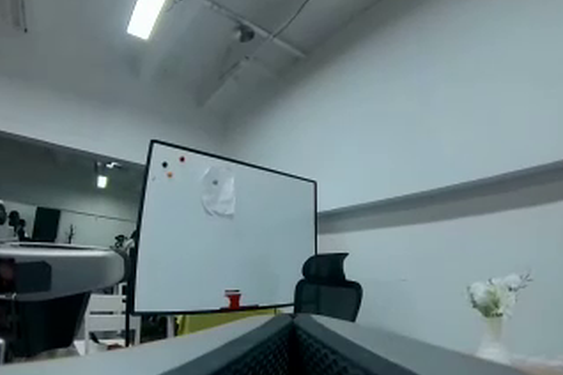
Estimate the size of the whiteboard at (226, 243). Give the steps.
Actual size ≈ 88.8 cm
Opposite edges: (219, 310), (236, 161)
Size in the image = √((236 - 219)² + (310 - 161)²) = 150 px
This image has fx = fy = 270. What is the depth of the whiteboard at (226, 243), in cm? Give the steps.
Depth = focal length · actual size / size in the image = 270 · 88.8 / 150 = 159.8 cm
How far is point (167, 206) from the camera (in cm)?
131.3
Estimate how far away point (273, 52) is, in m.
2.528
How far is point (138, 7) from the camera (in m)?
1.619
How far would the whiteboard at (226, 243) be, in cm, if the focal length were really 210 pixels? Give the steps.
Depth = focal length · actual size / size in the image = 210 · 88.8 / 150 = 124.3 cm
